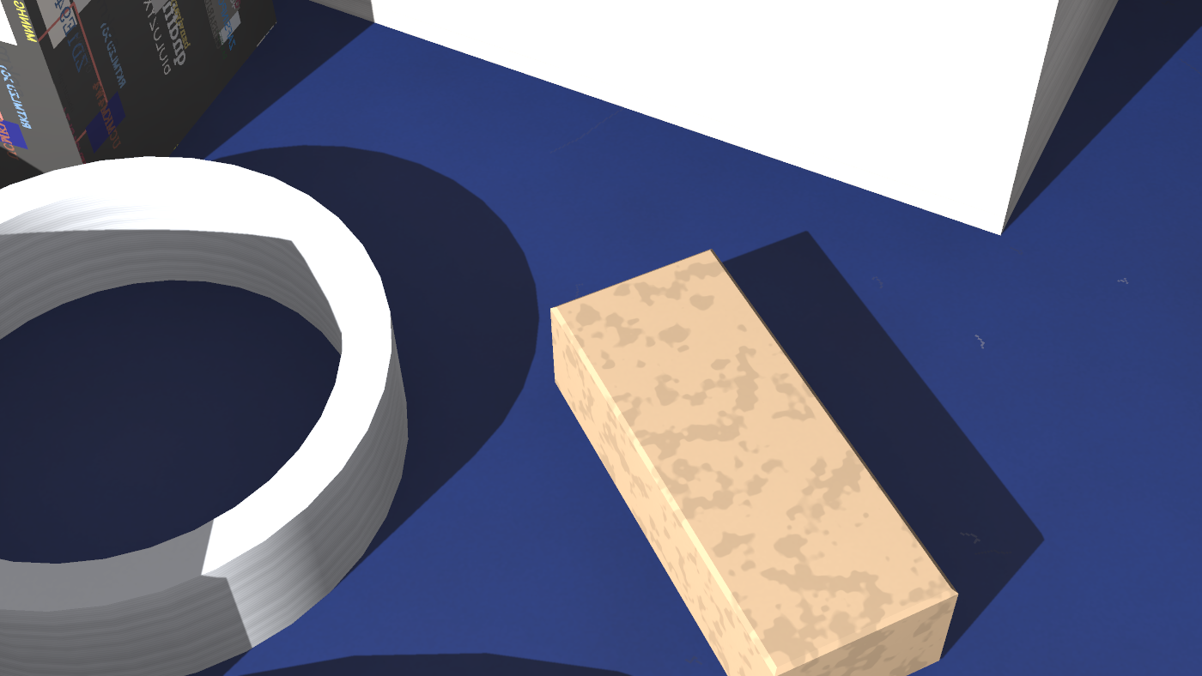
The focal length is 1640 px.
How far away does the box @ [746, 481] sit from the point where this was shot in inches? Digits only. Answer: 9.7
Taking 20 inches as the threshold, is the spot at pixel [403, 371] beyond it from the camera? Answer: No
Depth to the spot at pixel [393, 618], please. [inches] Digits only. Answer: 10.1
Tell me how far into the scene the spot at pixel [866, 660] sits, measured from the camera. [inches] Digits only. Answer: 9.3
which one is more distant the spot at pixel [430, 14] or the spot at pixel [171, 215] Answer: spot at pixel [430, 14]
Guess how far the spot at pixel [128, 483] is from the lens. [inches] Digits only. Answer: 10.8
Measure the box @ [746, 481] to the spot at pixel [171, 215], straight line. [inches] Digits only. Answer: 4.5
